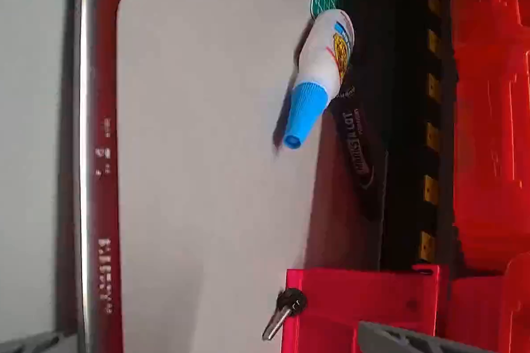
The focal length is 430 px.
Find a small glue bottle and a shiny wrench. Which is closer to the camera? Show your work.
Small glue bottle: pixel (322, 70), depth ≈ 22.6 cm
Shiny wrench: pixel (94, 205), depth ≈ 10.7 cm
Comparison: 10.7 < 22.6
Answer: shiny wrench
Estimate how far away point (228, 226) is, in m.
0.179
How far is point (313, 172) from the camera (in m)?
0.267
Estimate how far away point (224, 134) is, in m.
0.174
